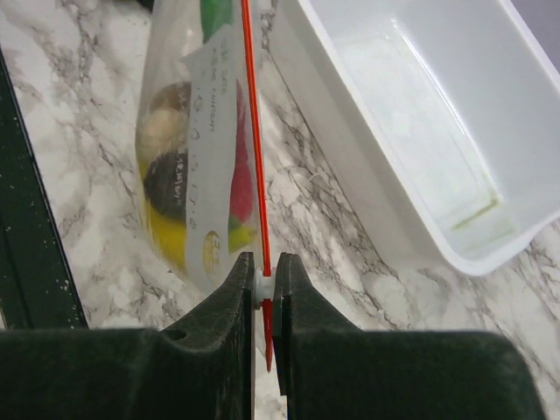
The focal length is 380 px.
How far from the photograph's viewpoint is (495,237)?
49.0 centimetres

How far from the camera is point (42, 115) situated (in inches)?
16.90

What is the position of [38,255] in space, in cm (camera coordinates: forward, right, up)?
(38.5, -24.3, -4.6)

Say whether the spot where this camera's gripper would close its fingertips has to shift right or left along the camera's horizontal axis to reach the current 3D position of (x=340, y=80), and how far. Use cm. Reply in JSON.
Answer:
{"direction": "right", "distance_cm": 6.4}

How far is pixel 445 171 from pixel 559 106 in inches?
6.37

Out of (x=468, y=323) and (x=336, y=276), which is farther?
(x=468, y=323)

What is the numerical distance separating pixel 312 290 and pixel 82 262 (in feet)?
1.191

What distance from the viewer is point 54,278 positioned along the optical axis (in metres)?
0.383

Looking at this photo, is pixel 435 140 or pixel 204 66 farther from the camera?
pixel 435 140

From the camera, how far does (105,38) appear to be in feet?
1.574

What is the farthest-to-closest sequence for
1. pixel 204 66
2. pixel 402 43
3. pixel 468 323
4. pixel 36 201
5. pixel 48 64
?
pixel 402 43 → pixel 468 323 → pixel 48 64 → pixel 36 201 → pixel 204 66

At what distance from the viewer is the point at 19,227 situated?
38.8 centimetres

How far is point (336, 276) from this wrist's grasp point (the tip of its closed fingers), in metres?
0.333

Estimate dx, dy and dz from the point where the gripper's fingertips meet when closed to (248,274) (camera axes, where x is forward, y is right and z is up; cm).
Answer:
(-3.2, -0.7, 0.0)

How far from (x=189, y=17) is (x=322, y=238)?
324 millimetres

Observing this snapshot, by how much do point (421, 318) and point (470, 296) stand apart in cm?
8.9

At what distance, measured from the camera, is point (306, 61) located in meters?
0.446

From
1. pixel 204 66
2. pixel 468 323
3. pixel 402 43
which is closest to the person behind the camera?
pixel 204 66

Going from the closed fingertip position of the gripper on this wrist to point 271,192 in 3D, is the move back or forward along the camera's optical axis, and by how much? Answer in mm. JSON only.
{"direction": "forward", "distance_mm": 330}

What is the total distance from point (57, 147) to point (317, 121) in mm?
305

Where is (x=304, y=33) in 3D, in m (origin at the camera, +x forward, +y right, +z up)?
(0.417, 0.027, 0.194)

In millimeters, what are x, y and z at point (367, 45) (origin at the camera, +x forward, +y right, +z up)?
(602, 141, 263)

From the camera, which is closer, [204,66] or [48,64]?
[204,66]

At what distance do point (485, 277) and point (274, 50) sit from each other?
0.437m

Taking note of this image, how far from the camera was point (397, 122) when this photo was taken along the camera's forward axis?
22.40 inches

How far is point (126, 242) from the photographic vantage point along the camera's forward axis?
0.412 m

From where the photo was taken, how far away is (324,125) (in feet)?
1.546
